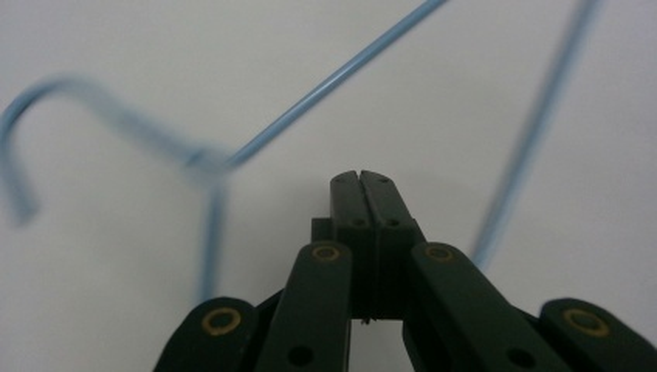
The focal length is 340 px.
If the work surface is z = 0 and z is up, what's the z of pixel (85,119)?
0.0 inches
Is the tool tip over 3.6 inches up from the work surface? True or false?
false
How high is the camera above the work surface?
6.2 inches
